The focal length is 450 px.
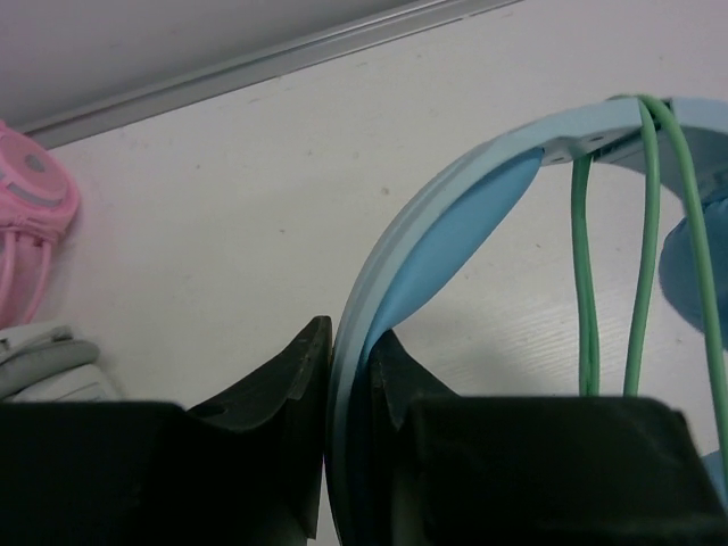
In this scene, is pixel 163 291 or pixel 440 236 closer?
pixel 440 236

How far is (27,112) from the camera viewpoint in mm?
462

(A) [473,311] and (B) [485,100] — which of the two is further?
(B) [485,100]

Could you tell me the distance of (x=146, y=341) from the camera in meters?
0.372

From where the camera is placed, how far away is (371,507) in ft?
0.356

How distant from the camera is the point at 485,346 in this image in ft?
1.157

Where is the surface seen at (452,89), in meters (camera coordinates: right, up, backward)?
(0.083, 0.179, -0.429)

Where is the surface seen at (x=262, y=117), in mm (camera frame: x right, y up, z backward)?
(-102, 153, -433)

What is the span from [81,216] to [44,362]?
0.574ft

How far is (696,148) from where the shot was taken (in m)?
0.121

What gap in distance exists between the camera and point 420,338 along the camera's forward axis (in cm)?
35.8

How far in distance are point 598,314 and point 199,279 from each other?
0.335 metres

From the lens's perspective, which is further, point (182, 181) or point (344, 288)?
point (182, 181)

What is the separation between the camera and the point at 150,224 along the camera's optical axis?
405mm

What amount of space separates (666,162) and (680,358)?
28.6 centimetres

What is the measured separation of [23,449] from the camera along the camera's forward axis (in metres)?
0.031

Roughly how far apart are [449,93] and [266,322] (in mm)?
276
